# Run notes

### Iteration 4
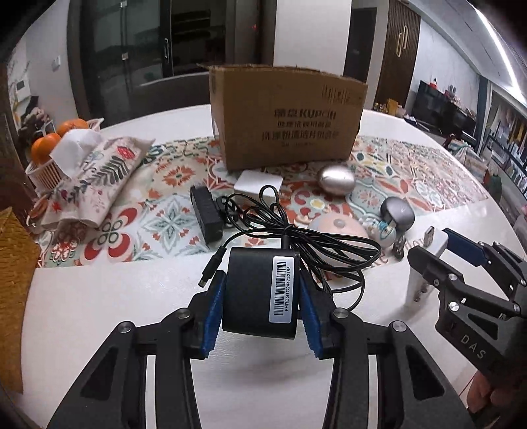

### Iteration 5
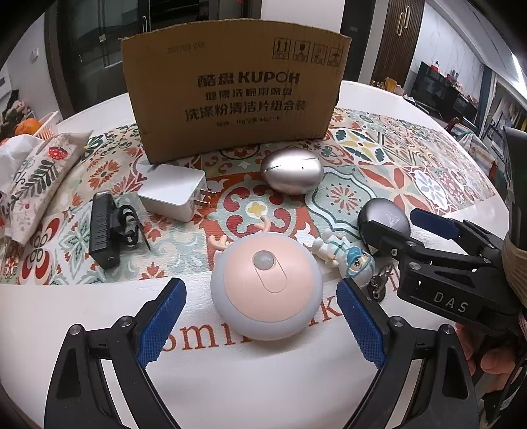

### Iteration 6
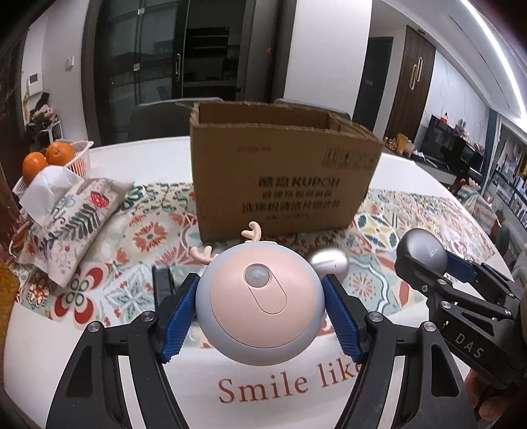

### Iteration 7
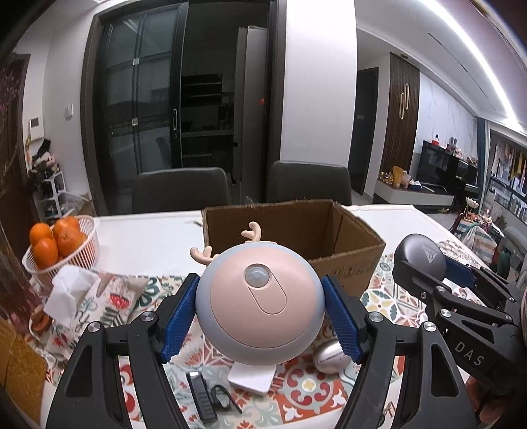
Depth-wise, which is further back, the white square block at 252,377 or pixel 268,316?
the white square block at 252,377

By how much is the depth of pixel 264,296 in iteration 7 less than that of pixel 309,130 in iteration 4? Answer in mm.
184 mm

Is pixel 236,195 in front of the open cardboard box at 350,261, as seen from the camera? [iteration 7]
nope

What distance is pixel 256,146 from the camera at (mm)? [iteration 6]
176 mm

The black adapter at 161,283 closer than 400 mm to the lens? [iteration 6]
yep

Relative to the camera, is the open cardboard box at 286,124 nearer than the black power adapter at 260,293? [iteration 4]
nope

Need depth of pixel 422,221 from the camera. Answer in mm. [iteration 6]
353 mm

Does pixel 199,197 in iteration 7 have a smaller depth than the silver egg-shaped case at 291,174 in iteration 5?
nope

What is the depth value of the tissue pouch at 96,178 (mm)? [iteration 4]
202 mm

